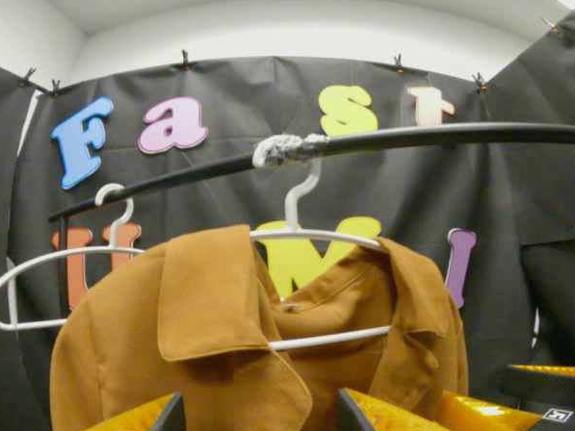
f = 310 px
The actual distance between the shirt at [226, 392] and point [412, 130] is close to 23.1 cm.
Depth comparison of the rail at [467, 137] and point [81, 378]: the farther is the rail at [467, 137].
By my estimate, the shirt at [226, 392] is 16.0 cm from the camera.
Comparing point [83, 362] and point [412, 130], the smaller distance from the camera belongs to point [83, 362].
